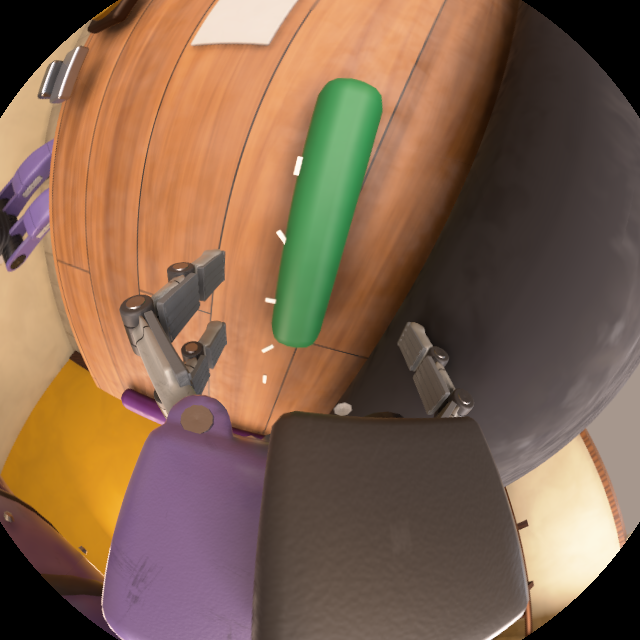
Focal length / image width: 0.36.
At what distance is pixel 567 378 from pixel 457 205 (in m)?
0.158

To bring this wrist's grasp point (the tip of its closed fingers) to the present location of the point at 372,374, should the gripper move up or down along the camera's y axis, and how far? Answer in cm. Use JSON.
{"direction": "down", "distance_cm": 5.5}

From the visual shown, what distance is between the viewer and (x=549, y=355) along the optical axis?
8.0 cm

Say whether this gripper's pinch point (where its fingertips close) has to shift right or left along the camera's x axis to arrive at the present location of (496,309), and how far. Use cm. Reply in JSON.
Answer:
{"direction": "right", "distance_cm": 10.3}

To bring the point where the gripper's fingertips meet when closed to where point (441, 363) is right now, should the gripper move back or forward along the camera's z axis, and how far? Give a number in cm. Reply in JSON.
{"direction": "back", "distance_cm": 3.1}

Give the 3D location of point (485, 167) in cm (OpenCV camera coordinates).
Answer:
(12.4, -11.4, 11.1)

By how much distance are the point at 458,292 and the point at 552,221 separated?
79 millimetres

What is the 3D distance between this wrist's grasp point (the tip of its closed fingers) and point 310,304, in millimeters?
75

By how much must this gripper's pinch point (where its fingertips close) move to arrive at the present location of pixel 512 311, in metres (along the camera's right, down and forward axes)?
(0.107, -0.003, -0.061)

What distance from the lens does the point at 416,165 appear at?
0.187 m

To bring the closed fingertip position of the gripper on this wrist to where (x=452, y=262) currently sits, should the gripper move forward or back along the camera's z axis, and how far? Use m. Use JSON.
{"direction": "back", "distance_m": 0.018}

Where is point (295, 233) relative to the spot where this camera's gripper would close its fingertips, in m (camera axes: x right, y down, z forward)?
(-0.020, -0.075, 0.036)

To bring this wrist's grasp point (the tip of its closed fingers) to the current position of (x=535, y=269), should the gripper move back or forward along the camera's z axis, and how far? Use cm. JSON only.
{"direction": "back", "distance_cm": 7.4}

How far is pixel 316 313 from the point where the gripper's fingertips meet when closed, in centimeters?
8.2

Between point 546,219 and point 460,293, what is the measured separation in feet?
0.248

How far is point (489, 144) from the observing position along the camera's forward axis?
4.22 inches

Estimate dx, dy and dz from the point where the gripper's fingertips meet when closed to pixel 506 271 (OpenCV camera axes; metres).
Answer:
(0.108, -0.026, -0.056)

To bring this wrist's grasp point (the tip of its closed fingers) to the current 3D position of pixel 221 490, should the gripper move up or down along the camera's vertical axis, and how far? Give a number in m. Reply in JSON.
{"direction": "down", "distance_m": 0.031}

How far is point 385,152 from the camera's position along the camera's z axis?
7.16 inches

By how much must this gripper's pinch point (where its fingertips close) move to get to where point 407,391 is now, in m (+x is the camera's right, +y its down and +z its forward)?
(0.069, 0.057, 0.007)
